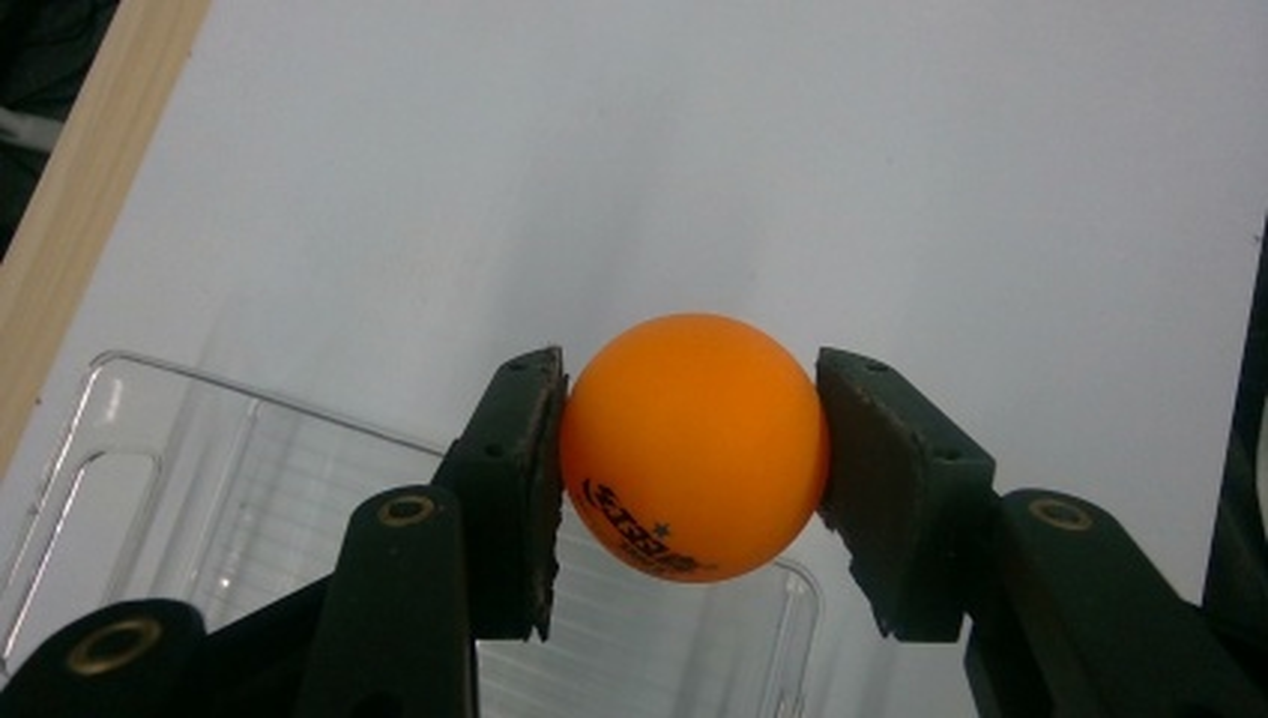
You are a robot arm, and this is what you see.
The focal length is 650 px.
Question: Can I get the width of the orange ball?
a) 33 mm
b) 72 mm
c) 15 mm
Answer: a

